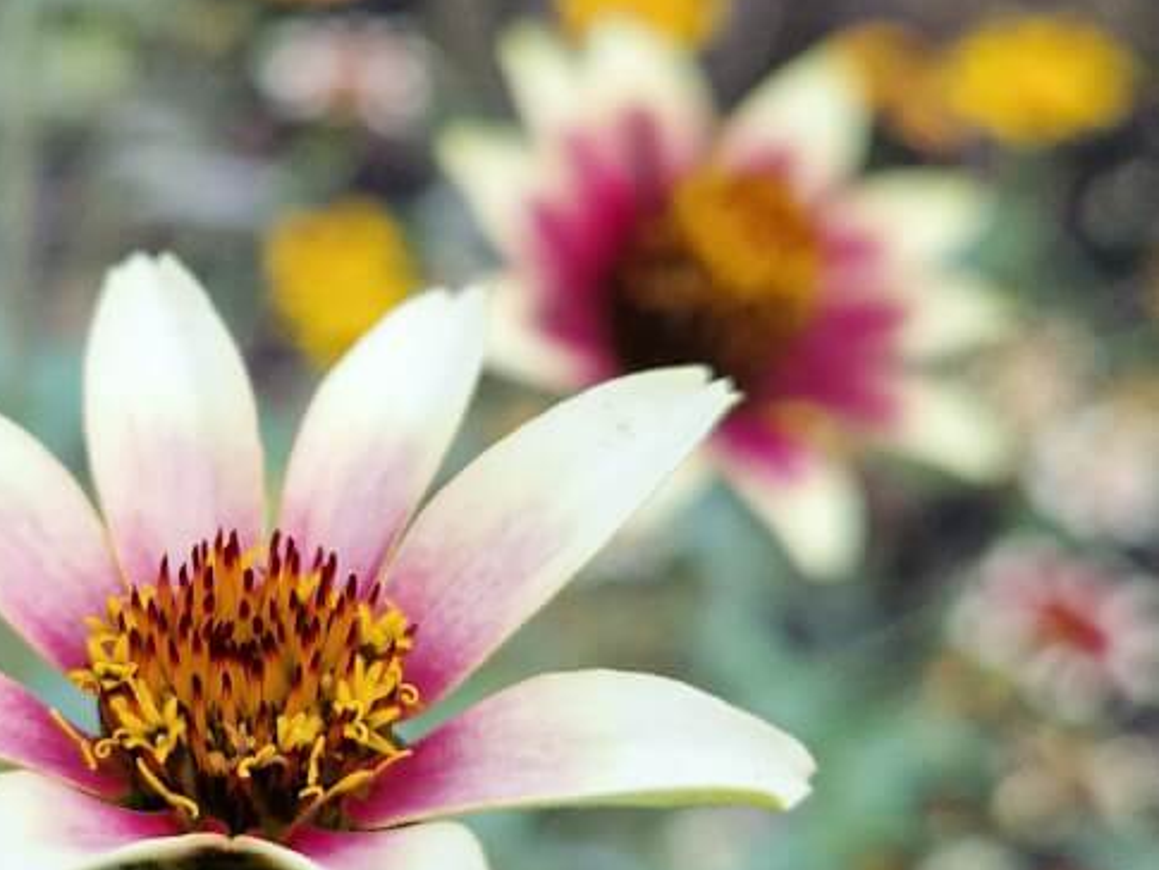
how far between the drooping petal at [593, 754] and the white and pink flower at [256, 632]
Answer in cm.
2.0
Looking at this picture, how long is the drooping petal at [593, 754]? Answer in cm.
1.7
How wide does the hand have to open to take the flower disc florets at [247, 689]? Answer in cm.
1.4
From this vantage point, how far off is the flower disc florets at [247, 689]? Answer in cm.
14.9
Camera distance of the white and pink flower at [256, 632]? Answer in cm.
15.1
